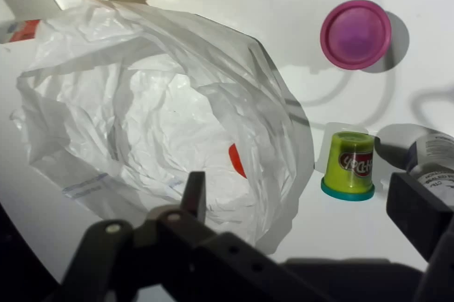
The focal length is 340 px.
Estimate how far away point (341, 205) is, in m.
0.384
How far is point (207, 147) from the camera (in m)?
0.424
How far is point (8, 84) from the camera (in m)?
0.568
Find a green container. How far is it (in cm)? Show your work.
Position in the image: (346, 183)
Opposite edges: (327, 166), (372, 166)
Span in pixels = 372 - 327 = 45 px
Physical span ~ 3.8 cm
Distance from the camera = focal length * physical span / span in pixels = 340 * 3.8 / 45 = 28.7 cm
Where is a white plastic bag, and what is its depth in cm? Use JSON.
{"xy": [148, 87], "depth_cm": 41.5}
